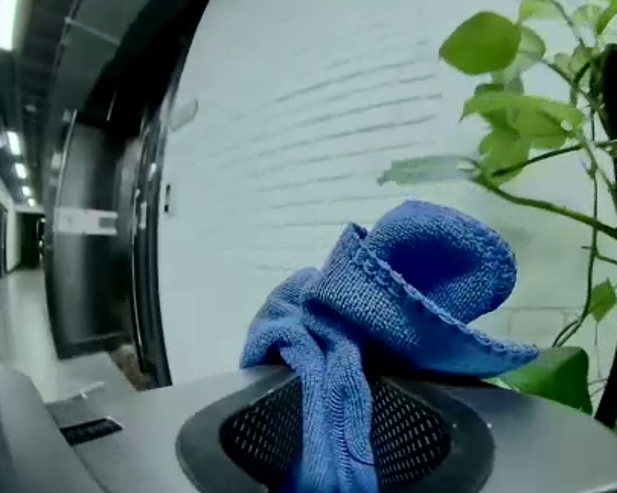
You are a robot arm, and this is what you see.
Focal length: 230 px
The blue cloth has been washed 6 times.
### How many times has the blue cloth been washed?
The blue cloth has been washed 6 times.

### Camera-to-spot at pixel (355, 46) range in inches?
23.9 inches

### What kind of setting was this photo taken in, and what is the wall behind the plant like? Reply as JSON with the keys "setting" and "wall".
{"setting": "indoors, beside a corridor", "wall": "white painted brick"}

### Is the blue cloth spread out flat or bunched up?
The blue cloth is bunched up.

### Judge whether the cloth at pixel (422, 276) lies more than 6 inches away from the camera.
no

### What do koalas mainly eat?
Koalas mainly eat eucalyptus leaves.

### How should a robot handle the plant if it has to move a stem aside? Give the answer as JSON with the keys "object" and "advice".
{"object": "plant", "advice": "Push the stem aside slowly and gently, without pulling on the leaves or bending it sharply."}

